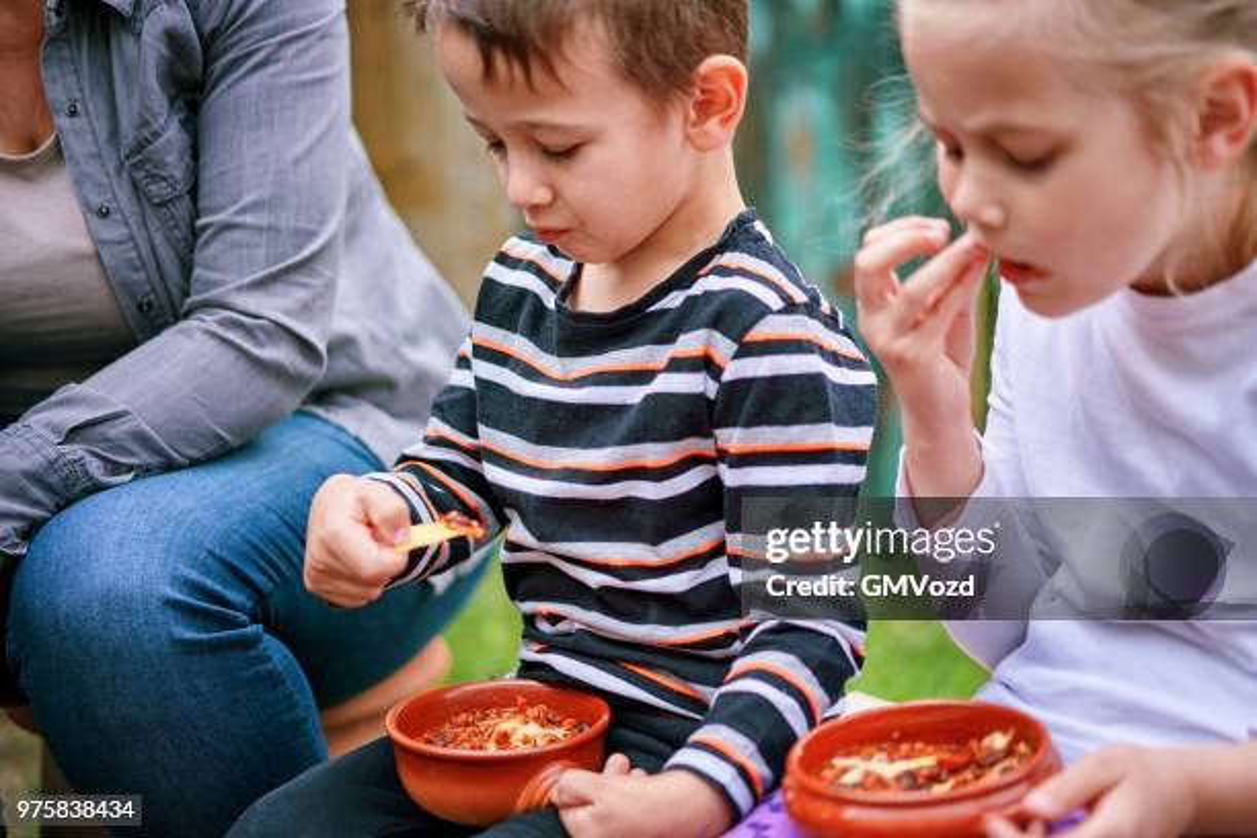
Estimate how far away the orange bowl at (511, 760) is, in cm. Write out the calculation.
Opposite edges: (396, 773), (611, 718)
Physical span ≈ 14.1 cm
Span in the image = sqrt((611 - 396)^2 + (773 - 718)^2) = 222 px
Focal length ≈ 3910 px
Distance from the camera = focal length * physical span / span in the image = 3910 * 14.1 / 222 = 248.3 cm
